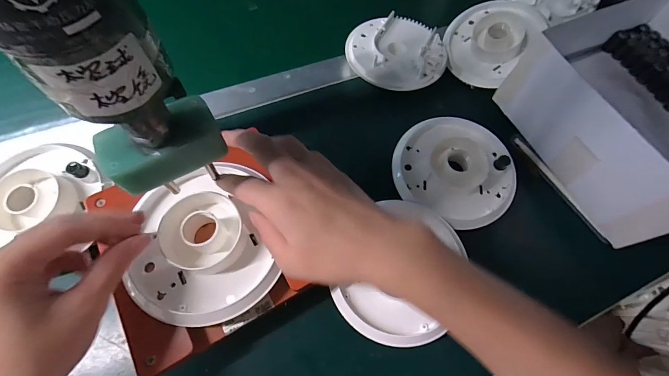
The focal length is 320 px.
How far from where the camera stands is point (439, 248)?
0.198 meters

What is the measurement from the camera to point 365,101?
38.4 centimetres

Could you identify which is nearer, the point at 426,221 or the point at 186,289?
the point at 186,289

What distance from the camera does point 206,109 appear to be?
0.586 ft

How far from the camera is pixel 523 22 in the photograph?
37.7cm

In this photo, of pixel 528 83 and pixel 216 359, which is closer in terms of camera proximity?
pixel 216 359

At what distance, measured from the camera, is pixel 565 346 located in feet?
0.668

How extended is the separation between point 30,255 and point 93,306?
4.1 centimetres

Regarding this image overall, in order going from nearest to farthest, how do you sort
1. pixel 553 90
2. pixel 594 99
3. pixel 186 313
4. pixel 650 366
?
pixel 186 313
pixel 594 99
pixel 553 90
pixel 650 366

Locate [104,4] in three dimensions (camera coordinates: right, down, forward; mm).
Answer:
(-68, -54, 93)

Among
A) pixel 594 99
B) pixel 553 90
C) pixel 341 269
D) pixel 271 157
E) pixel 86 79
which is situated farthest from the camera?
pixel 553 90

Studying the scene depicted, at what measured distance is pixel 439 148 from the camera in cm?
34.1

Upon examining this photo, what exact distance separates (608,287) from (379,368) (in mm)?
262

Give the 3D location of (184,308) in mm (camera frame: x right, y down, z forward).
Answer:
(-107, 86, 229)

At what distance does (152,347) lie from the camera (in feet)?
0.718

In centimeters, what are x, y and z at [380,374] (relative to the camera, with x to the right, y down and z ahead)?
(4.0, 15.9, 27.4)

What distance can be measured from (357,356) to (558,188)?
27.1 centimetres

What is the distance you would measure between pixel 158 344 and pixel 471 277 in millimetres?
215

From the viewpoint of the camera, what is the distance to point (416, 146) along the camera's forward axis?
0.347 metres

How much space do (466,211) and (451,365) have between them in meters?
0.140

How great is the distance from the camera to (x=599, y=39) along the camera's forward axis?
356 millimetres

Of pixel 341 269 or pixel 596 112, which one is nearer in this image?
pixel 341 269

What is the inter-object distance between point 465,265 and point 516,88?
0.750 ft
